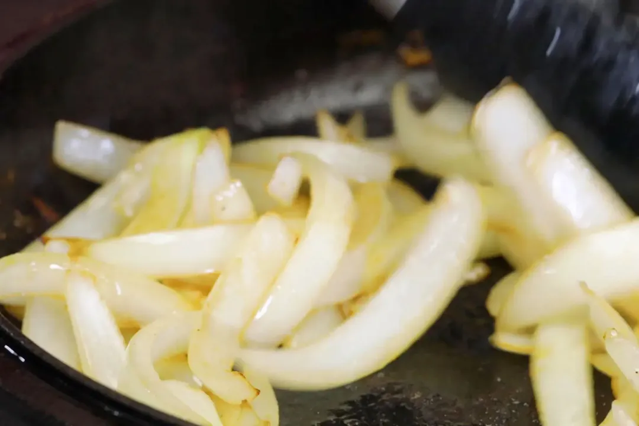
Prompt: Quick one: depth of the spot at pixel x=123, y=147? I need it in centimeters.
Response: 30.9 cm

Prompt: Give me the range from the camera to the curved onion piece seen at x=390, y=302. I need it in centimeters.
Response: 24.7 cm

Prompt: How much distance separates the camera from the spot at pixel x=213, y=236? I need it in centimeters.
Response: 25.5 cm

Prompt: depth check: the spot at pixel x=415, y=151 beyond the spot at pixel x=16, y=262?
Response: yes

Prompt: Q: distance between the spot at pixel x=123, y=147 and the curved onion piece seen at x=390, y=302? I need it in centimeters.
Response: 10.3 cm

